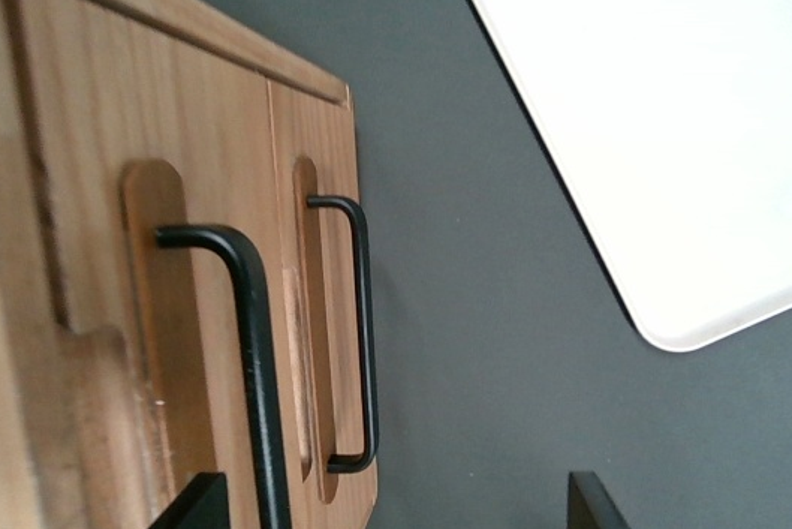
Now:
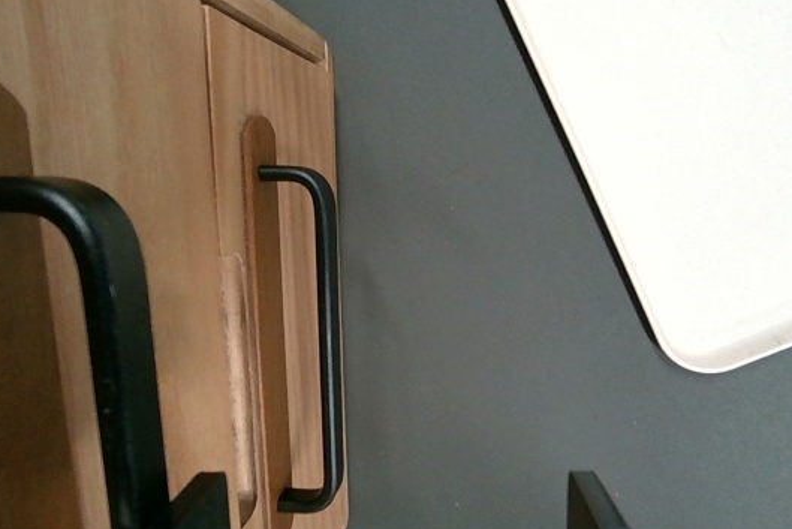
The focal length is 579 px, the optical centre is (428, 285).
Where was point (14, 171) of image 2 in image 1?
[181, 220]
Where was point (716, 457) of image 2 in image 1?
[691, 424]
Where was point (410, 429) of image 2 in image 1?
[429, 410]
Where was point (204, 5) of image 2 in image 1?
[267, 79]
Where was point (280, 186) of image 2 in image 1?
[321, 211]
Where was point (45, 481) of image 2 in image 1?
[198, 423]
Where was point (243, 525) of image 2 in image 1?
[304, 479]
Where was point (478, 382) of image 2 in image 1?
[485, 368]
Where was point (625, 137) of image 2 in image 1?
[601, 155]
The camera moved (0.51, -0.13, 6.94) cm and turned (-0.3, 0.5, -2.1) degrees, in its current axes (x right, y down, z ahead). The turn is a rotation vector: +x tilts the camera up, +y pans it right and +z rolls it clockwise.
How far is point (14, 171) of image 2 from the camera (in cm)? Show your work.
Same point in image 1: (181, 220)
Lens distortion: small
With the camera's turn undone = (181, 220) rotated by (0.3, -0.5, 2.1) degrees = (177, 208)
Shift in x = 177 - 14 = 163 px
Pixels from centre = 177 - 428 = -251 px
Depth = (focal length × move right - pixels from centre × move ahead) / shift = (579 × 0.51 - (-251) × 6.94) / 163 = (295.29 - (-1741.94)) / 163 = 2037.23 / 163 = 12.5 cm
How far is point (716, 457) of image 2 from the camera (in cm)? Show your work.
Same point in image 1: (691, 424)
Lens distortion: small
With the camera's turn undone = (691, 424) rotated by (0.3, -0.5, 2.1) degrees = (679, 430)
Shift in x = 679 - 716 = -37 px
Pixels from centre = 679 - 428 = 251 px
Depth = (focal length × move right - pixels from centre × move ahead) / shift = (579 × 0.51 - 251 × 6.94) / (-37) = (295.29 - 1741.94) / (-37) = -1446.65 / (-37) = 39.1 cm
